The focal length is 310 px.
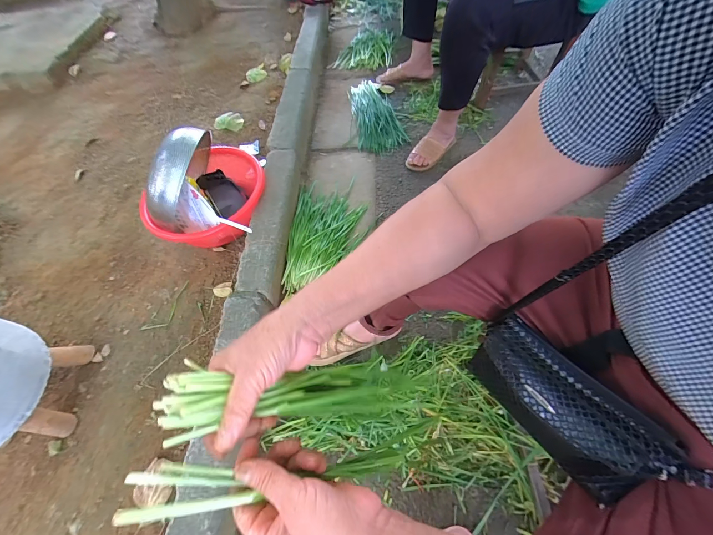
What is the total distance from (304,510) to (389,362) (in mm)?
549

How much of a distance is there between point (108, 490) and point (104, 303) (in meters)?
0.48

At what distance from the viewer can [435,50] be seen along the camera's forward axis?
53.28 inches

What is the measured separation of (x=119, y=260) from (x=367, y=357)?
2.757 feet

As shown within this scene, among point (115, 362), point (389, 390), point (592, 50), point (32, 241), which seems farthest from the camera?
point (32, 241)

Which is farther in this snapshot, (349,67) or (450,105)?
(349,67)

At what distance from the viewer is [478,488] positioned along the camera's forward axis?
620 mm

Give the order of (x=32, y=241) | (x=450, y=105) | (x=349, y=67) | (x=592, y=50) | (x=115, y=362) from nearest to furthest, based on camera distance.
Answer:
(x=592, y=50)
(x=115, y=362)
(x=450, y=105)
(x=32, y=241)
(x=349, y=67)

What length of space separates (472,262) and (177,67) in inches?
80.92

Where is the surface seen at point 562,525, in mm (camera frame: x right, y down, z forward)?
(198, 249, 301)

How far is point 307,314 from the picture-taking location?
0.28 meters

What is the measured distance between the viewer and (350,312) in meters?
0.30

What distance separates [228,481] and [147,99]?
1.90m

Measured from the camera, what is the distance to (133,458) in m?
0.69

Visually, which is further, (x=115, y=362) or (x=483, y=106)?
(x=483, y=106)

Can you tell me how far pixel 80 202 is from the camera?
1.14 m

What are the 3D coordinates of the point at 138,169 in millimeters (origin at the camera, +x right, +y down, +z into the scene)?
(-837, -376, 1201)

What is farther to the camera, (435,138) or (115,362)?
(435,138)

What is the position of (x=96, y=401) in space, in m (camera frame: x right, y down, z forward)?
(-0.627, 0.324, 0.753)

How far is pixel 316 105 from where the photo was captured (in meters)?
1.34

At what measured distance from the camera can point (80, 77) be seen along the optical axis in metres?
1.72

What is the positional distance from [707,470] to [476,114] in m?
1.20

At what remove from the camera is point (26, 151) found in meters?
1.41
